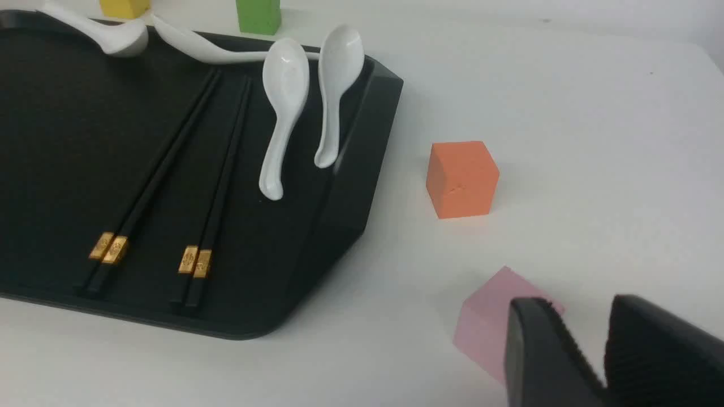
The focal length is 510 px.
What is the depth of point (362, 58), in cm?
42.2
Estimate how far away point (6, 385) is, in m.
0.24
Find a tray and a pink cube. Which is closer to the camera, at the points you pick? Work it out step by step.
Tray: at (56, 142), depth ≈ 36.0 cm
Pink cube: at (486, 322), depth ≈ 24.2 cm
Compare the depths: 24.2 < 36.0
Answer: pink cube
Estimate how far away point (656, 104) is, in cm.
44.5
